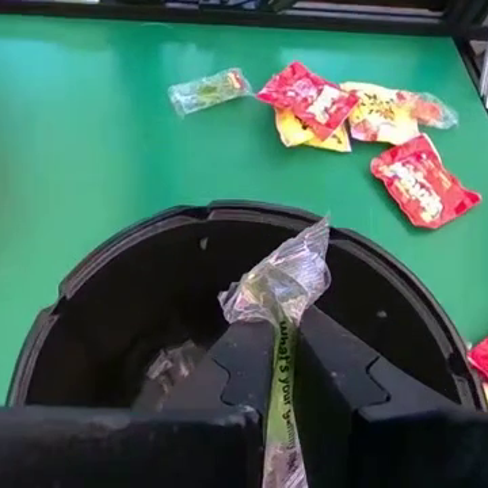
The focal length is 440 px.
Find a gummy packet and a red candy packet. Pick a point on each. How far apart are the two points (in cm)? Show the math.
Gummy packet: pixel (194, 95), depth ≈ 40.4 cm
Red candy packet: pixel (296, 90), depth ≈ 39.5 cm
Difference across the image ≈ 9.2 cm
Depth difference = 40.4 − 39.5 = 0.9 cm
Distance = √(difference across the image² + depth difference²) = √(9.2² + 0.9²) = 9.2 cm
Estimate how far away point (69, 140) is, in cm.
36.7
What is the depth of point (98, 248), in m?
0.187
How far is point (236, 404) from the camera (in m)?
0.060
